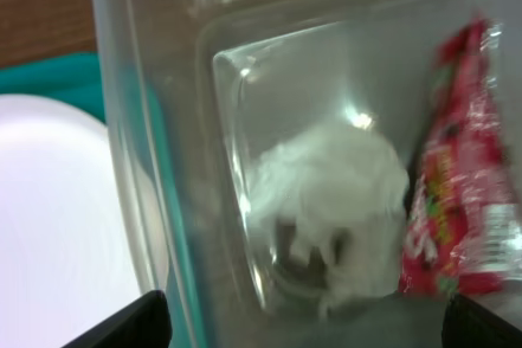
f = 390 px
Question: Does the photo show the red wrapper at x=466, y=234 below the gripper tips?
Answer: no

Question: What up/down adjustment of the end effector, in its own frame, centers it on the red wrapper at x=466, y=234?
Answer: down: 3.0 centimeters

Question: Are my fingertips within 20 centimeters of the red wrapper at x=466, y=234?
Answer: yes

